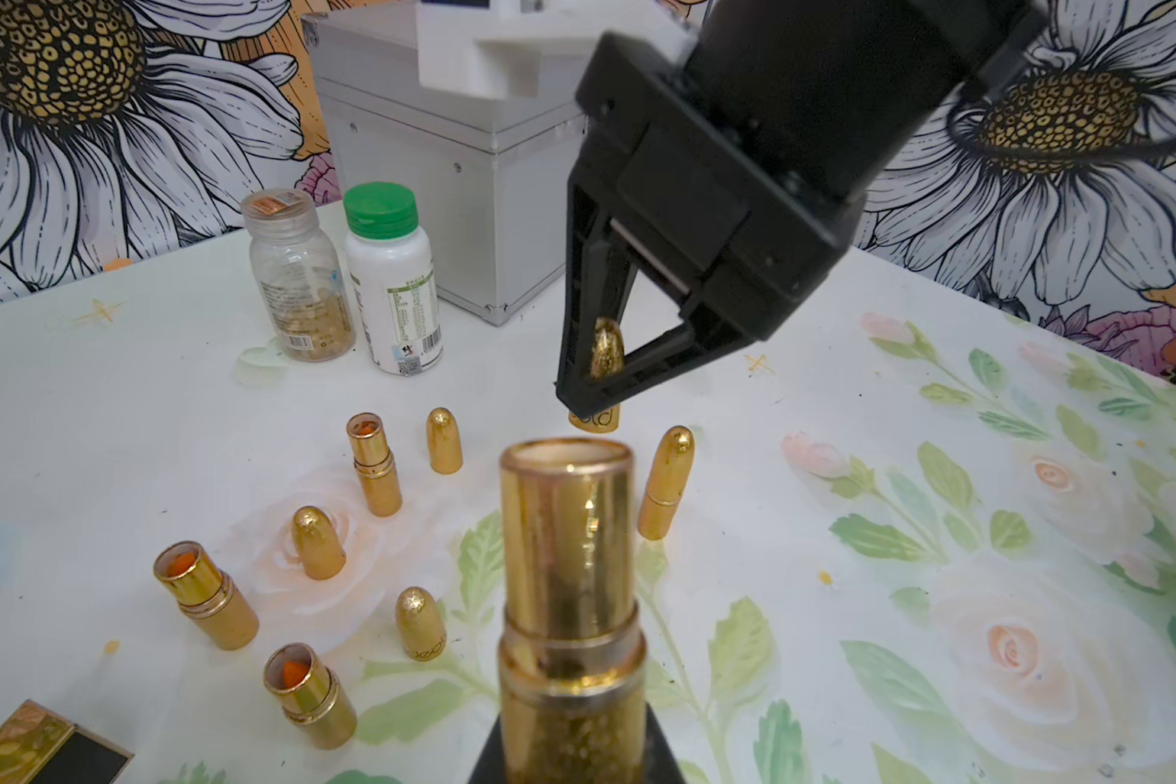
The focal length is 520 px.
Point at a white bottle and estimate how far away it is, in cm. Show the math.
Location: (389, 250)
Opposite edges: (352, 284), (433, 273)
Size in pixels = √((433 − 352)² + (284 − 273)²) = 82 px
True size ≈ 4.9 cm
Distance = focal length × true size / size in pixels = 520 × 4.9 / 82 = 31.1 cm
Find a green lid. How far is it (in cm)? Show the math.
Location: (378, 202)
Opposite edges: (345, 210), (416, 210)
Size in pixels = 416 − 345 = 71 px
True size ≈ 3.9 cm
Distance = focal length × true size / size in pixels = 520 × 3.9 / 71 = 28.6 cm
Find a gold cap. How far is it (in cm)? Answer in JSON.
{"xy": [317, 542], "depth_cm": 24.8}
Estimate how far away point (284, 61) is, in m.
0.46
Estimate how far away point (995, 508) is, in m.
0.33
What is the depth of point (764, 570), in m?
0.29
